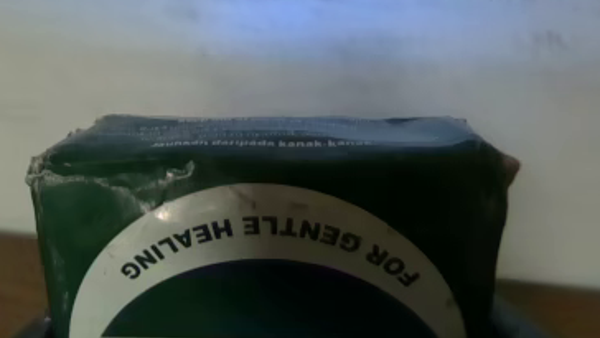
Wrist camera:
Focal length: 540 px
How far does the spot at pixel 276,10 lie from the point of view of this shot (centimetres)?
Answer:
15.6 cm
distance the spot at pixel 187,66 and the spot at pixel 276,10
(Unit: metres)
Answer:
0.038 m
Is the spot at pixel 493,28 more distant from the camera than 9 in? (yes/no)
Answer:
No
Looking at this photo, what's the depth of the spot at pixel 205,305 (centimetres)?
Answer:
6.8 cm
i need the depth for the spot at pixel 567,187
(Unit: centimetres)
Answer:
19.8 cm
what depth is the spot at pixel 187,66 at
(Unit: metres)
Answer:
0.174 m
